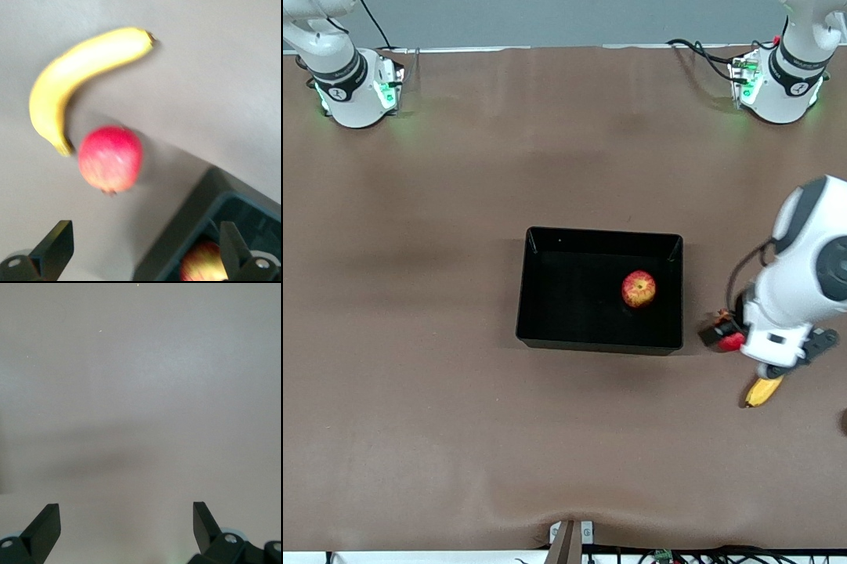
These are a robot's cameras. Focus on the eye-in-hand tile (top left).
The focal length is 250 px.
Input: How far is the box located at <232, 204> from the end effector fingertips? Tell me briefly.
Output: Looks like 22.6 cm.
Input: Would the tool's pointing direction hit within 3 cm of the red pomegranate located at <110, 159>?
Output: no
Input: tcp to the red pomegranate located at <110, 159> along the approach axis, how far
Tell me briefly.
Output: Around 10.9 cm to go.
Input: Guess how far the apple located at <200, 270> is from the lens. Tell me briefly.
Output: About 32.2 cm from the camera.
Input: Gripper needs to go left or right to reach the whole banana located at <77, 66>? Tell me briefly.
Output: Left for the whole banana located at <77, 66>.
